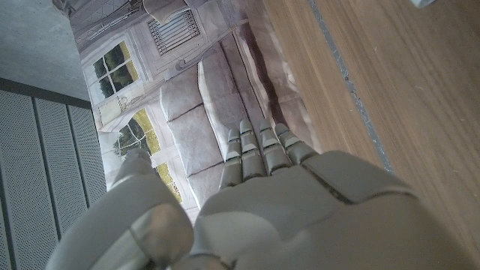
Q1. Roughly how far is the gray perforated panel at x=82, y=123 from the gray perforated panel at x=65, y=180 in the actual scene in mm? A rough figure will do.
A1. 451 millimeters.

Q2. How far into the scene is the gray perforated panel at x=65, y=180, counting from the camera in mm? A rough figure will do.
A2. 1164 millimeters.

